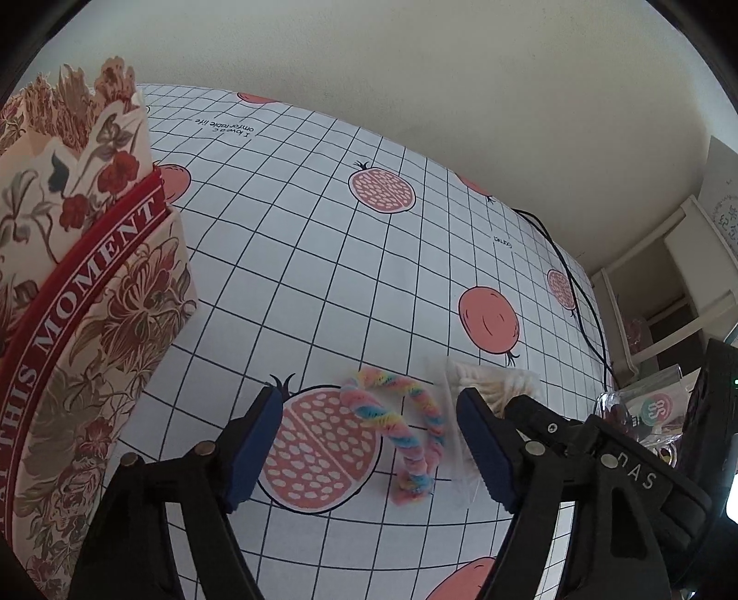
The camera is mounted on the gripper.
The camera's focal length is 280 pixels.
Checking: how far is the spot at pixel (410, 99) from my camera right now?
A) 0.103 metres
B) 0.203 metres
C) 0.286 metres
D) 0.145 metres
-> C)
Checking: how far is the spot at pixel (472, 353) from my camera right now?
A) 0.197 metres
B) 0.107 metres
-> A)
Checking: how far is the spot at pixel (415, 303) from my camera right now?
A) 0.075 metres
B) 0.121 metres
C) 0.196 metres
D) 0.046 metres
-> C)
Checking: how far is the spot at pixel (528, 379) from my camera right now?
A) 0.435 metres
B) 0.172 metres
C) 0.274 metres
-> B)
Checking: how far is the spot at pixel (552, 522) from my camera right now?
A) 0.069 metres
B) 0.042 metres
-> B)
